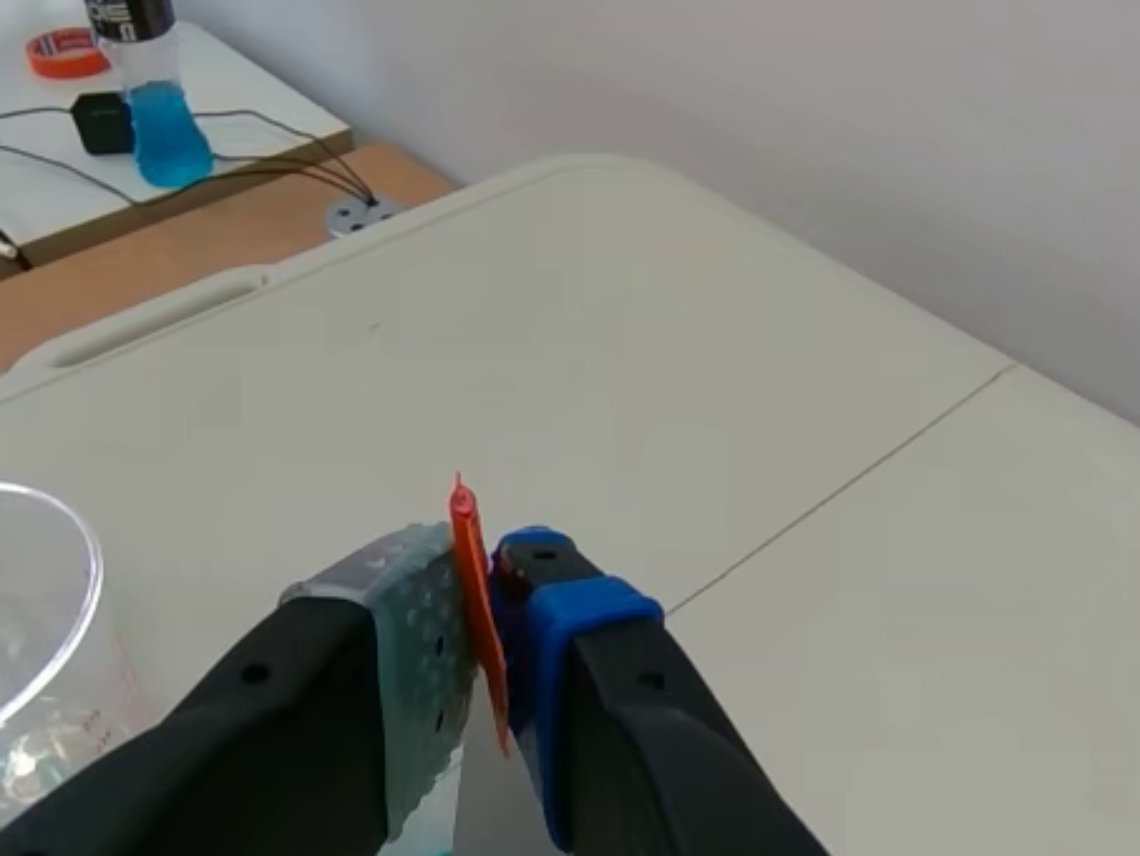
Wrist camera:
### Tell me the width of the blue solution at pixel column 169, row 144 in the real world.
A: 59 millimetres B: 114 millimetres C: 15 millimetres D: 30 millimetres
A

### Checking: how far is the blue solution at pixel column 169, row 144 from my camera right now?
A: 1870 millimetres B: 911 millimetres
B

